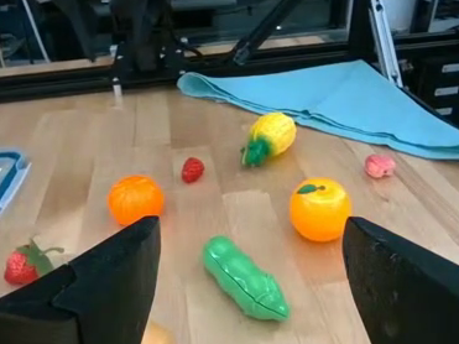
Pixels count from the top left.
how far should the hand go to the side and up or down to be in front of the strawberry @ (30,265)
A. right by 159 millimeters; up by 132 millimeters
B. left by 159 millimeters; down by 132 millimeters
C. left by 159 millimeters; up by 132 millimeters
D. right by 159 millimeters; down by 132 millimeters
B
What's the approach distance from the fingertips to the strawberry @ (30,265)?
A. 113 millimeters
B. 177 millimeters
B
